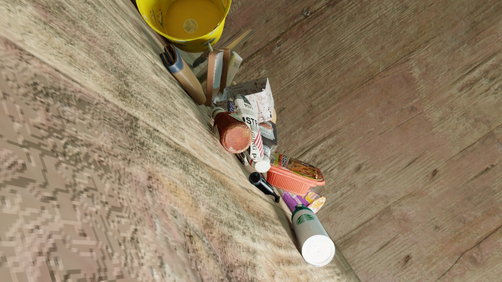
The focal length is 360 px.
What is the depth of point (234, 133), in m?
0.693
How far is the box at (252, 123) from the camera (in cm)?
80.9
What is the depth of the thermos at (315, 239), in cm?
82.5
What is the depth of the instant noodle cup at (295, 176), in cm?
104.6
